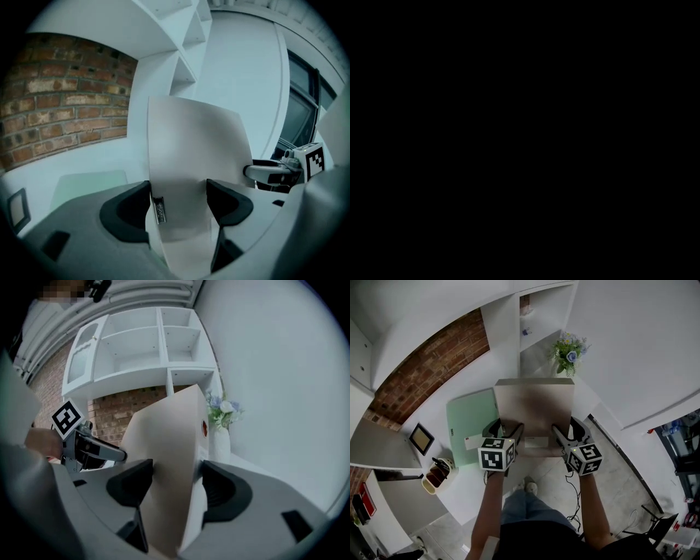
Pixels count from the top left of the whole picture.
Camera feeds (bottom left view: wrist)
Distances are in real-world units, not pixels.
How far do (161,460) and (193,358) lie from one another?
796mm

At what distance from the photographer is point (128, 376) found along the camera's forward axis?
36.7cm

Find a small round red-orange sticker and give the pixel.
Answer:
(203, 428)

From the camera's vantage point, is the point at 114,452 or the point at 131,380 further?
the point at 131,380

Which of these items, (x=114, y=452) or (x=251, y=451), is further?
(x=251, y=451)

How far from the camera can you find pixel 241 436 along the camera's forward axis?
623 millimetres

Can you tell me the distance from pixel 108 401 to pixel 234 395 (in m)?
1.104

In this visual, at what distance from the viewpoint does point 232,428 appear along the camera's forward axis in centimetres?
72.8

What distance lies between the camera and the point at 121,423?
61.7 cm

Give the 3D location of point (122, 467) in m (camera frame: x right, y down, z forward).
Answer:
(-0.049, 0.043, 0.060)

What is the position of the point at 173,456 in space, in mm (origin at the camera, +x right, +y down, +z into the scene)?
(-4, 41, 87)

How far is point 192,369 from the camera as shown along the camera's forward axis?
1.301ft

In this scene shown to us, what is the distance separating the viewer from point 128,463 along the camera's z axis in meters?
0.069

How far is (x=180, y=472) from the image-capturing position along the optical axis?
0.075 m

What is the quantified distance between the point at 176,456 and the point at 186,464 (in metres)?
0.014

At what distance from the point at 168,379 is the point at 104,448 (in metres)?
0.382

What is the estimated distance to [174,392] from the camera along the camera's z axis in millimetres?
671

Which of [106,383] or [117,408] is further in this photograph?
[117,408]
